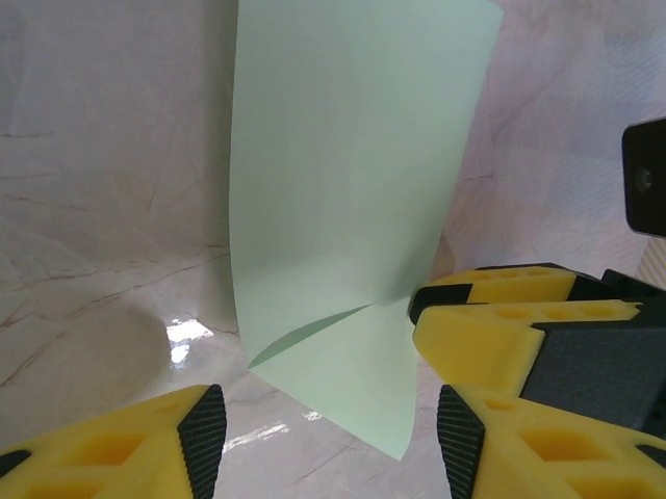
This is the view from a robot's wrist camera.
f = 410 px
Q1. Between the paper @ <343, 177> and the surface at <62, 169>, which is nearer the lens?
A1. the surface at <62, 169>

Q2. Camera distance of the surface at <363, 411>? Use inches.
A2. 6.6 inches

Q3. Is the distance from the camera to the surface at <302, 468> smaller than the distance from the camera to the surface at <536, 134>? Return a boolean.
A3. true

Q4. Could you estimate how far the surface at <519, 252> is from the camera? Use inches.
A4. 9.0 inches

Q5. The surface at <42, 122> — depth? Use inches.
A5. 2.6 inches

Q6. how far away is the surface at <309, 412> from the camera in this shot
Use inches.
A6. 5.6 inches

